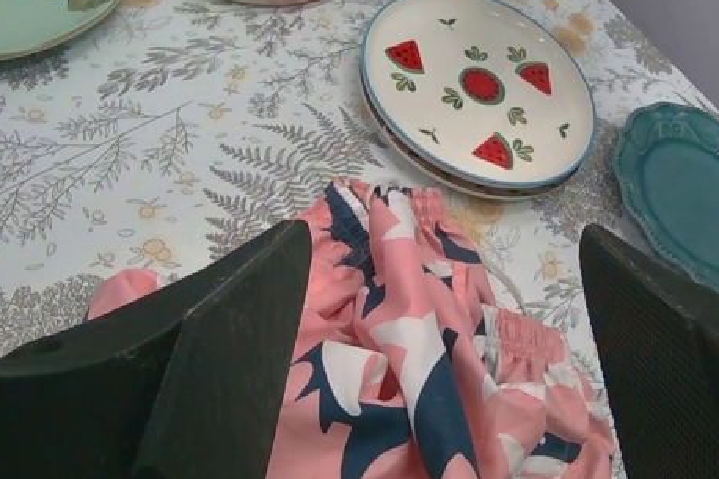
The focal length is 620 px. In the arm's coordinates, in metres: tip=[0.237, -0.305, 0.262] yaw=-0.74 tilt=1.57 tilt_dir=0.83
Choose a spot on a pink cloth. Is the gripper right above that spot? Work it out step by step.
Pink cloth: at (438, 412)
Where the gripper would land: (317, 406)
Gap right in the picture: about 0.050 m
Gap up in the picture: about 0.003 m
Picture right, in the arm's axes = (cos(yaw), sin(yaw)) = (cos(-0.74), sin(-0.74)) = (0.738, -0.674)
Picture up, in the arm's axes = (-sin(yaw), cos(yaw)) = (0.674, 0.738)
Move = gap right * picture right + gap up * picture up = 0.050 * (0.738, -0.674) + 0.003 * (0.674, 0.738) = (0.039, -0.031) m
Target = tip + move = (0.237, -0.305) + (0.039, -0.031) = (0.276, -0.336) m
Distance to move = sqrt(0.039^2 + (-0.031)^2) = 0.050 m
Lined up (within 0.02 m)? 0.050 >= 0.02, so no
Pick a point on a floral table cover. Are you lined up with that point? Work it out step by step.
Floral table cover: at (156, 140)
Where the gripper would land: (317, 406)
Gap right in the picture: about -0.113 m
Gap up in the picture: about 0.186 m
Picture right, in the arm's axes = (cos(yaw), sin(yaw)) = (cos(-0.74), sin(-0.74)) = (0.738, -0.674)
Picture up, in the arm's axes = (-sin(yaw), cos(yaw)) = (0.674, 0.738)
Move = gap right * picture right + gap up * picture up = -0.113 * (0.738, -0.674) + 0.186 * (0.674, 0.738) = (0.042, 0.213) m
Target = tip + move = (0.237, -0.305) + (0.042, 0.213) = (0.279, -0.092) m
Distance to move = sqrt(0.042^2 + 0.213^2) = 0.217 m
Lined up (within 0.02 m)? 0.217 >= 0.02, so no
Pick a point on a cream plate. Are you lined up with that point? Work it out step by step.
Cream plate: at (470, 82)
Where the gripper would land: (317, 406)
Gap right in the picture: about 0.102 m
Gap up in the picture: about 0.299 m
Picture right, in the arm's axes = (cos(yaw), sin(yaw)) = (cos(-0.74), sin(-0.74)) = (0.738, -0.674)
Picture up, in the arm's axes = (-sin(yaw), cos(yaw)) = (0.674, 0.738)
Move = gap right * picture right + gap up * picture up = 0.102 * (0.738, -0.674) + 0.299 * (0.674, 0.738) = (0.277, 0.152) m
Target = tip + move = (0.237, -0.305) + (0.277, 0.152) = (0.514, -0.153) m
Distance to move = sqrt(0.277^2 + 0.152^2) = 0.316 m
Lined up (within 0.02 m)? 0.316 >= 0.02, so no
